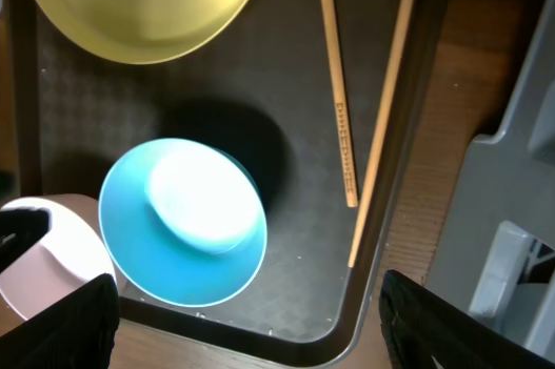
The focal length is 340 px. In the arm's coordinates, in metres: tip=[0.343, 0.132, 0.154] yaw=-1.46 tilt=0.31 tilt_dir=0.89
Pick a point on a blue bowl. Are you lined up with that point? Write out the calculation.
Blue bowl: at (193, 279)
Spot straight below the gripper: (291, 180)
Offset right in the image ≈ -0.068 m
Offset up in the image ≈ -0.073 m
Image right, in the arm's axes = (cos(yaw), sin(yaw)) = (cos(-1.46), sin(-1.46)) = (0.111, -0.994)
Image up, in the arm's axes = (-sin(yaw), cos(yaw)) = (0.994, 0.111)
Move = offset right × image right + offset up × image up = -0.068 × (0.111, -0.994) + (-0.073) × (0.994, 0.111) = (-0.080, 0.059) m
New position = tip + move = (0.343, 0.132) + (-0.080, 0.059) = (0.263, 0.191) m
Length of the move = √((-0.080)² + 0.059²) = 0.099 m
Lined up (within 0.02 m)? 0.099 ≥ 0.02, so no
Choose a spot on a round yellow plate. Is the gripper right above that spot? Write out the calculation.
Round yellow plate: at (134, 26)
Spot straight below the gripper: (291, 180)
Offset right in the image ≈ -0.116 m
Offset up in the image ≈ 0.111 m
Image right, in the arm's axes = (cos(yaw), sin(yaw)) = (cos(-1.46), sin(-1.46)) = (0.111, -0.994)
Image up, in the arm's axes = (-sin(yaw), cos(yaw)) = (0.994, 0.111)
Move = offset right × image right + offset up × image up = -0.116 × (0.111, -0.994) + 0.111 × (0.994, 0.111) = (0.097, 0.128) m
New position = tip + move = (0.343, 0.132) + (0.097, 0.128) = (0.440, 0.260) m
Length of the move = √(0.097² + 0.128²) = 0.161 m
Lined up (within 0.02 m)? 0.161 ≥ 0.02, so no
